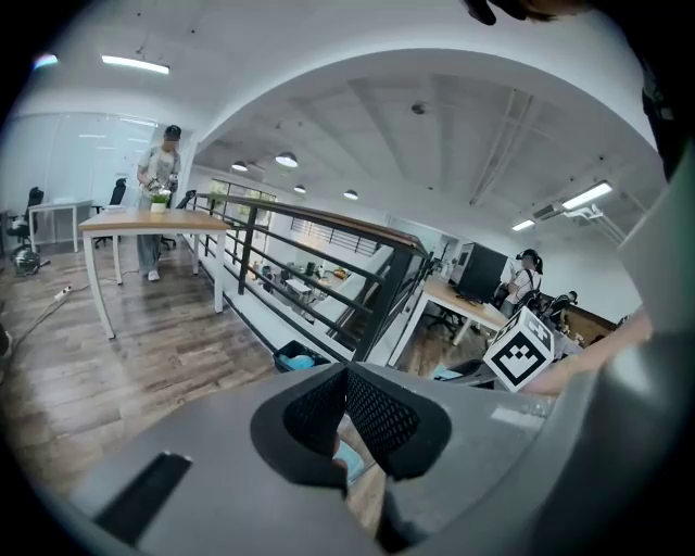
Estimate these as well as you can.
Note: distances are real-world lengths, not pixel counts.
What's the length of the vector from pixel (x=450, y=319) to pixel (x=209, y=302)? Round it. Write numbers in words.

three hundred twenty-nine centimetres

Work out how far pixel (x=355, y=214) is from the camera's viewpoint. Round it. Write numbers in words.

six hundred ninety-five centimetres

How much distance separates the camera from pixel (x=313, y=201)? Round it. Write numbers in words.

seven hundred sixty-six centimetres

How far does the camera sit from pixel (x=377, y=203)? Round it. Write numbers in words.

six hundred forty centimetres

Which is closer: pixel (x=450, y=319), pixel (x=320, y=168)?

pixel (x=450, y=319)

